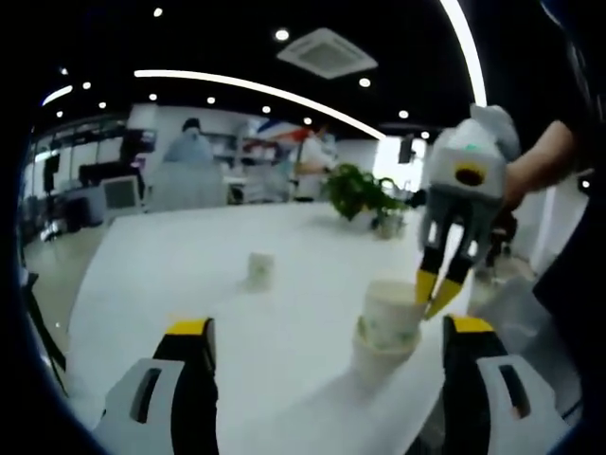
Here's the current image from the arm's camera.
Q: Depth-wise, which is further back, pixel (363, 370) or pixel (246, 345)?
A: pixel (246, 345)
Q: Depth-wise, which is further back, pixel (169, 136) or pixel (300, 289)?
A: pixel (169, 136)
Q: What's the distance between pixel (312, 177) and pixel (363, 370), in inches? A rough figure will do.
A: 62
